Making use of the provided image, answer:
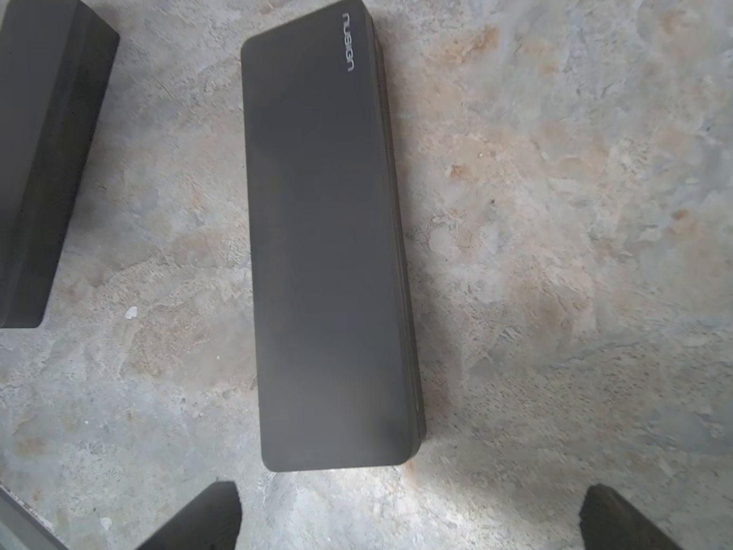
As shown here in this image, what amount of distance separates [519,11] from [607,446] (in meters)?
0.192

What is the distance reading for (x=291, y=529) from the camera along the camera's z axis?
17.8 centimetres

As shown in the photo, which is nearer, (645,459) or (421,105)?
(645,459)

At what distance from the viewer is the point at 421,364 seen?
16.7cm

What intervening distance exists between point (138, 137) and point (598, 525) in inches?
12.13

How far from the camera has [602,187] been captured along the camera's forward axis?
0.485ft

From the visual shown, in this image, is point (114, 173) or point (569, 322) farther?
point (114, 173)

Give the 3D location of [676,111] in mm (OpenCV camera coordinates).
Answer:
(133, -65, 141)

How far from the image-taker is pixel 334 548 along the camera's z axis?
0.168 m

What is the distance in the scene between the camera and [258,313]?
0.177m

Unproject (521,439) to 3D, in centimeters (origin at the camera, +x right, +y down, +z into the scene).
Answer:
(6.7, 6.6, 14.5)

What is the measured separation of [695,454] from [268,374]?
0.178 metres

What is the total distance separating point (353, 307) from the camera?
0.525 ft

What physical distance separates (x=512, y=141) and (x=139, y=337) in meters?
0.234

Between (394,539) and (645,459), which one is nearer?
(645,459)

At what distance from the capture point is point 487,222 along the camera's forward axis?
0.165m

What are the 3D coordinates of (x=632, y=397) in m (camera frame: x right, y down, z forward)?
(0.108, 0.046, 0.132)

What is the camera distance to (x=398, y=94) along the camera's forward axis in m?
0.193

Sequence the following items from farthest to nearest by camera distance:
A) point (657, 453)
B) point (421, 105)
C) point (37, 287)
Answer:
point (37, 287)
point (421, 105)
point (657, 453)

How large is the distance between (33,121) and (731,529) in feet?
1.340

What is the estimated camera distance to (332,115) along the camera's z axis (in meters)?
0.176

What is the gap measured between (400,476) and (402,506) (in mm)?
12

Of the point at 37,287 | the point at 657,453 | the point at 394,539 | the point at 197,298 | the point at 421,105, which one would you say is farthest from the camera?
the point at 37,287
